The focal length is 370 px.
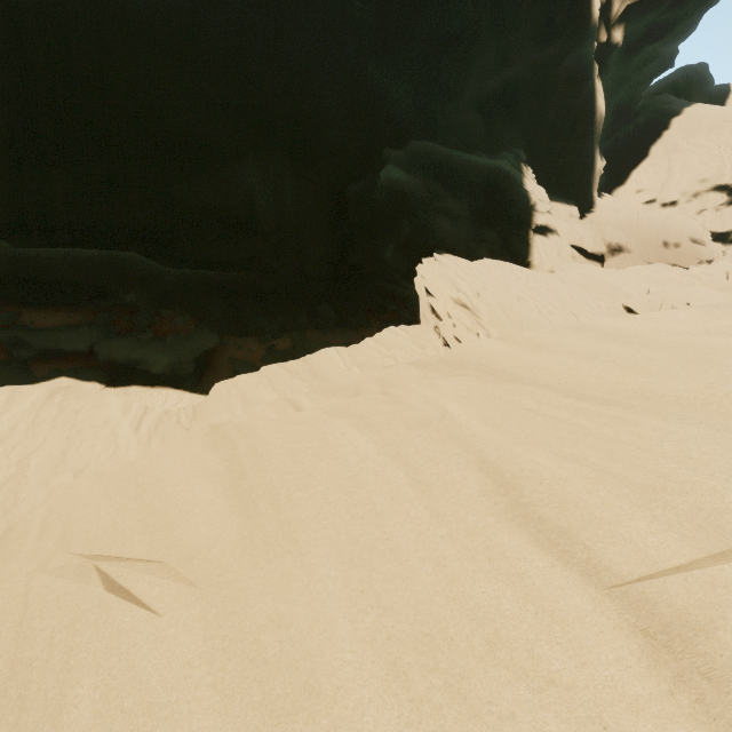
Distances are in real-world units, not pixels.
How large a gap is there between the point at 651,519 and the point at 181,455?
478 centimetres

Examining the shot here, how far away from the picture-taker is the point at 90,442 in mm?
7957

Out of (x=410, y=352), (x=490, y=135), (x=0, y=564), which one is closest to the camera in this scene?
(x=0, y=564)

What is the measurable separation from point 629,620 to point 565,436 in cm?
133

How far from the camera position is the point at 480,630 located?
7.04 feet

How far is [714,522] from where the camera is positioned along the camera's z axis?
209 centimetres

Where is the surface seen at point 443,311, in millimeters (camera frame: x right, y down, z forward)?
(2876, -2024, 13633)

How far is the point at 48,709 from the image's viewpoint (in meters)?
2.46

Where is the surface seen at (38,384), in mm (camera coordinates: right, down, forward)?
(-16228, 935, 18125)

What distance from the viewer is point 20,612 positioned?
123 inches

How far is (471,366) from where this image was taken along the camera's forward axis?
4629 millimetres

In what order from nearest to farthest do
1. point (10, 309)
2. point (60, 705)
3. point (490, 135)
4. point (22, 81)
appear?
1. point (60, 705)
2. point (22, 81)
3. point (10, 309)
4. point (490, 135)

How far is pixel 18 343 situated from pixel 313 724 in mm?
24175

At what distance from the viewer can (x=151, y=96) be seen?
1617cm

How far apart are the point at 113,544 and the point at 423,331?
13783mm

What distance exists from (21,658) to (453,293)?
12827 mm

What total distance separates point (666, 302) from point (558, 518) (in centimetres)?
1952

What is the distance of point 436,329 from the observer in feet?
48.6

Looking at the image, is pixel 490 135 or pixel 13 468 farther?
pixel 490 135

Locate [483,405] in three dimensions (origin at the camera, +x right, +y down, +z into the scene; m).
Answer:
(1.16, 0.39, 3.61)

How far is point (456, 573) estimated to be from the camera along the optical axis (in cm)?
243

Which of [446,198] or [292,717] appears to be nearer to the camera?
[292,717]
